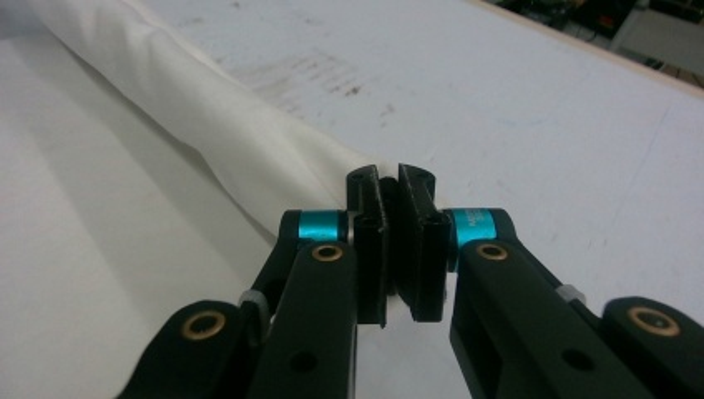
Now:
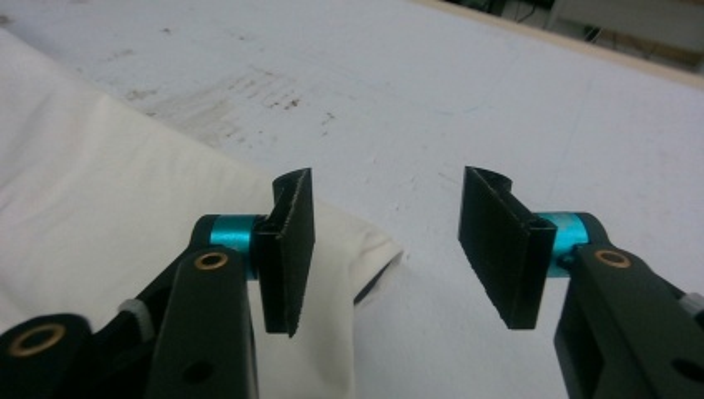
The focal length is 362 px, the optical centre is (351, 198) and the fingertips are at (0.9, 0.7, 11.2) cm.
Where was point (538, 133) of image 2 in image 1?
[606, 157]
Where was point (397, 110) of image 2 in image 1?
[459, 112]
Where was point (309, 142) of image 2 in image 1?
[367, 130]
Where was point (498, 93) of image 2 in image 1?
[565, 110]
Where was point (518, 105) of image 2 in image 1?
[586, 125]
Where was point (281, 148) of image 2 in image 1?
[338, 132]
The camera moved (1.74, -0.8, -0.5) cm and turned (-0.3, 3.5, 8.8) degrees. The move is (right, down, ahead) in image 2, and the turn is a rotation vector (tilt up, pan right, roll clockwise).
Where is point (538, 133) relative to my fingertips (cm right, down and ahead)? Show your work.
In image 1: (606, 157)
Lens distortion: small
Corrected for the turn = (606, 157) rotated by (0.3, -3.5, -8.8) degrees = (566, 121)
Disparity in x = 566 - 538 = 28 px
Pixels from centre = 566 - 351 = 215 px
Depth = (focal length × move right - pixels from centre × move ahead) / disparity = (362 × 1.74 - 215 × (-0.5)) / 28 = (629.88 - (-107.5)) / 28 = 737.38 / 28 = 26.3 cm
Right of the camera ≈ 13.7 cm
Down from the camera ≈ -4.8 cm
From the fingertips = (right, down, depth) - fingertips = (13.7, -4.8, 26.3) - (0.9, 0.7, 11.2) = (12.8, -5.5, 15.1) cm
Between the fingers? no
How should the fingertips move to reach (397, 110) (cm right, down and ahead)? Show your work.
In image 1: (459, 112)
Lens distortion: small
Corrected for the turn = (459, 112) rotated by (0.3, -3.5, -8.8) degrees = (421, 98)
Disparity in x = 421 - 397 = 24 px
Pixels from centre = 421 - 351 = 70 px
Depth = (focal length × move right - pixels from centre × move ahead) / disparity = (362 × 1.74 - 70 × (-0.5)) / 24 = (629.88 - (-35)) / 24 = 664.88 / 24 = 27.7 cm
Right of the camera = (x - centre x) × depth / focal length = (397 - 351) × 27.7 / 362 = 3.5 cm
Down from the camera = (y - centre y) × depth / focal length = (110 - 198) × 27.7 / 362 = -6.7 cm
From the fingertips = (right, down, depth) - fingertips = (3.5, -6.7, 27.7) - (0.9, 0.7, 11.2) = (2.6, -7.4, 16.5) cm
Between the fingers? no
